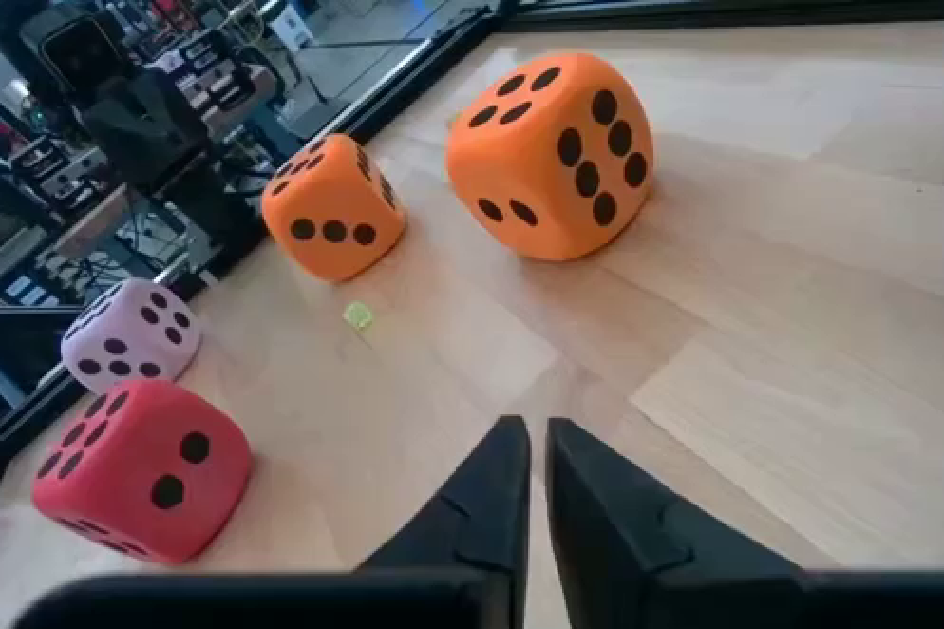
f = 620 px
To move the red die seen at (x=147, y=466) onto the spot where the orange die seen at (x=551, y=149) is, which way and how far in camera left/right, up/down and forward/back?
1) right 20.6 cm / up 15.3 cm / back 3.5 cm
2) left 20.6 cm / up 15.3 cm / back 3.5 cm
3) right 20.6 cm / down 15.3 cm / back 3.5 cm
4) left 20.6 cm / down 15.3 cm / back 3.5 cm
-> 1) right 20.6 cm / up 15.3 cm / back 3.5 cm
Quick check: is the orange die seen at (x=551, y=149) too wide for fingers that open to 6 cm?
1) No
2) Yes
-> 2) Yes
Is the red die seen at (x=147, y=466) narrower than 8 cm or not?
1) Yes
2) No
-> 2) No
